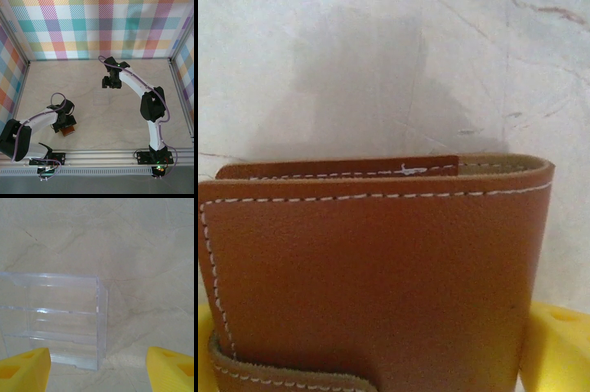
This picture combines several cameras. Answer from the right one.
The camera sees the card holder near (372, 269) at a depth of 6.0 centimeters.
distance from pixel (246, 128) to the card holder near (372, 269) is roughly 4.3 centimeters
Pixel (205, 101) lies at roughly 6.8 centimeters from the camera.
In this photo, of pixel (562, 290) and pixel (246, 128), the one closer to the camera is pixel (246, 128).
Pixel (243, 84) has a depth from the camera of 6.8 centimeters.
The distance from the camera to pixel (451, 329) is 6.6 centimeters.
